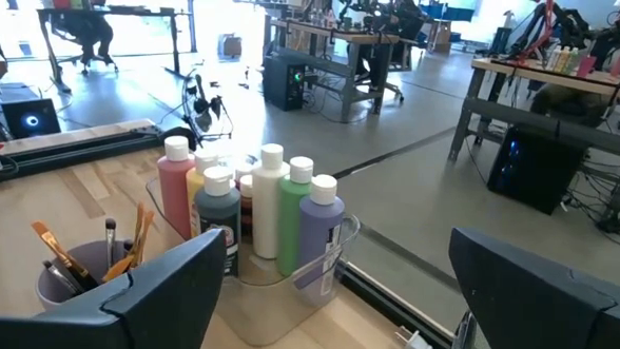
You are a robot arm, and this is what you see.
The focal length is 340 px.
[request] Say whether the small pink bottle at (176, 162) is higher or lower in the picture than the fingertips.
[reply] Higher.
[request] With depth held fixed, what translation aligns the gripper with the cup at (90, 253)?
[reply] 0.213 m to the left and 0.107 m down.
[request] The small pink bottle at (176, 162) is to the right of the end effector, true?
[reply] No.
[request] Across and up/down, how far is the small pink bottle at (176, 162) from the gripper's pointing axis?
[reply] 0.180 m to the left and 0.063 m down.
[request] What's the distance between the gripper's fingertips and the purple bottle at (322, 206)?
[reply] 0.256 m.
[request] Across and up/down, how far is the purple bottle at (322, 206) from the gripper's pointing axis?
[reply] 0.003 m to the left and 0.090 m down.
